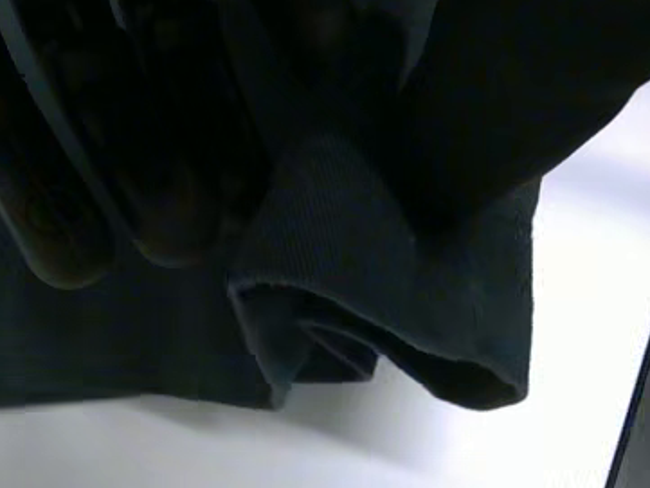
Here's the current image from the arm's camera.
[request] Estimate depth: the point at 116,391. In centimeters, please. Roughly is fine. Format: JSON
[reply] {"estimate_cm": 26}
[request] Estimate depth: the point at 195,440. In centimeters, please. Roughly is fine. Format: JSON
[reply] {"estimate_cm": 26}
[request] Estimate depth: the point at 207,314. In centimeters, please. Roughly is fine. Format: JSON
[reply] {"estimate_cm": 28}
